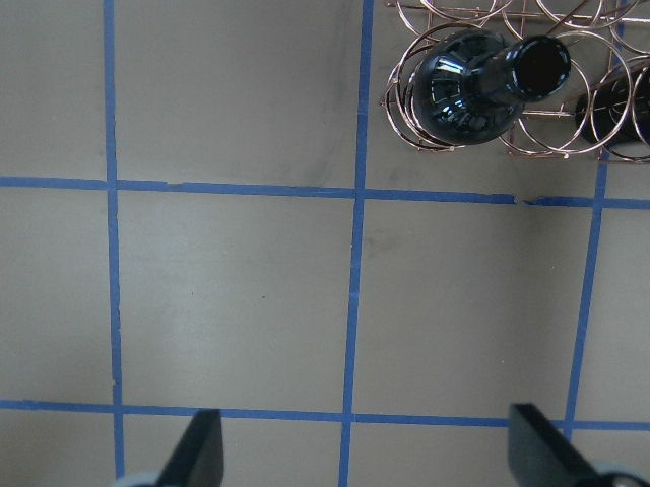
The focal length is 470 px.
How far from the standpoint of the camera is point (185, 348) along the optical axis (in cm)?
49.2

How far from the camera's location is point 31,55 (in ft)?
1.458

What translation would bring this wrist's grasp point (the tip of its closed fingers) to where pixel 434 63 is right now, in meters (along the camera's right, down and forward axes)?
(0.054, -0.171, 0.133)

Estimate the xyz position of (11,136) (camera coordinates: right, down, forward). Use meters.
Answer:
(-0.312, -0.102, 0.457)

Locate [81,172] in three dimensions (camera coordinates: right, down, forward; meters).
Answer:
(-0.246, -0.067, 0.462)

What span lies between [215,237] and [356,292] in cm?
15.4

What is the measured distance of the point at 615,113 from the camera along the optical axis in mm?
375

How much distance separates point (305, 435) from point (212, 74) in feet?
1.260

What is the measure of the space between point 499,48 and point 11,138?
44.9 cm

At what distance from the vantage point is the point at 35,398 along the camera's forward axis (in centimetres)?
50.1

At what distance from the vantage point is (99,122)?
455 mm

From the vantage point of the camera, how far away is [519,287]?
0.481m

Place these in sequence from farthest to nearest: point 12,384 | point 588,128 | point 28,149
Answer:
1. point 12,384
2. point 28,149
3. point 588,128

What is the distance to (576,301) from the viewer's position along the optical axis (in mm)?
483

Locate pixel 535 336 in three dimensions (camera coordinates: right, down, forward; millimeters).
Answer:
(213, 100, 489)

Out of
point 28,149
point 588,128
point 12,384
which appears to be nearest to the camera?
point 588,128

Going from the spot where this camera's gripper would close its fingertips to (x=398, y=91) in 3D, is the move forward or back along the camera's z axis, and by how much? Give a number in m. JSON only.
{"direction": "forward", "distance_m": 0.224}

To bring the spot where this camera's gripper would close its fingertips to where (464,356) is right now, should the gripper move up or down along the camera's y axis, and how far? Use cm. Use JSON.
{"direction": "down", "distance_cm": 6.2}

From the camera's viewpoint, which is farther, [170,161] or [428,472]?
[428,472]

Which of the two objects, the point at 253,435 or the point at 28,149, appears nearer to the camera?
the point at 28,149

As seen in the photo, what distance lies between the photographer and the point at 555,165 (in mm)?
461

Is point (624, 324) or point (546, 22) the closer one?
point (546, 22)

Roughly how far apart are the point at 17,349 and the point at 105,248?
14.9cm

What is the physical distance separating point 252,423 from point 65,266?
0.254 m

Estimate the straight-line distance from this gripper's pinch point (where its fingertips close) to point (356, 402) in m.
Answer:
0.360

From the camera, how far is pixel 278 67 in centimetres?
44.6

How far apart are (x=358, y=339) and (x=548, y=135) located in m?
0.278
